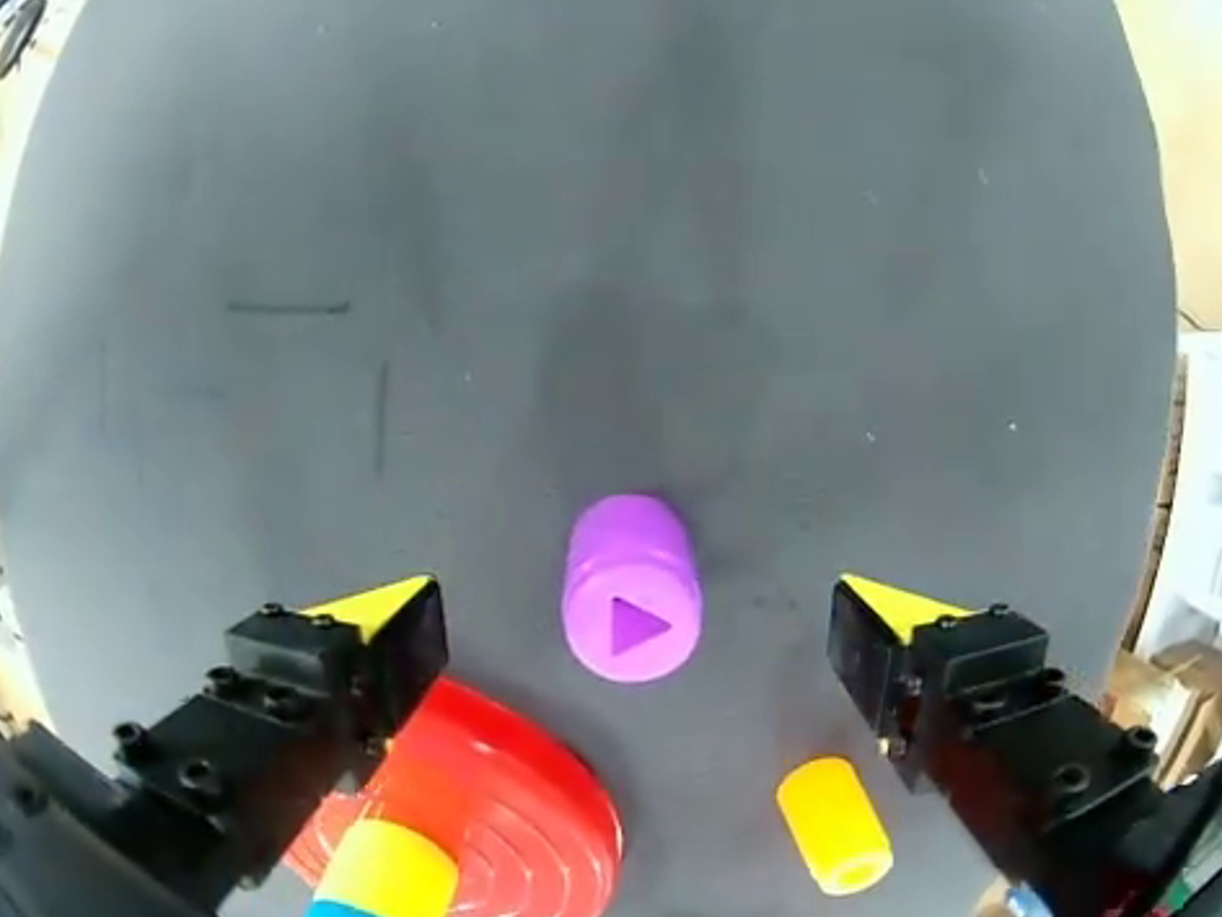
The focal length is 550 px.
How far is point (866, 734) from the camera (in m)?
0.168
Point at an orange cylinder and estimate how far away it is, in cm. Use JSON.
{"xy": [834, 822], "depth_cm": 13.7}
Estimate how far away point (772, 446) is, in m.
0.161
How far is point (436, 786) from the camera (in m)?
0.137
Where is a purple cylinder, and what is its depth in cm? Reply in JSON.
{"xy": [630, 586], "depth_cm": 11.2}
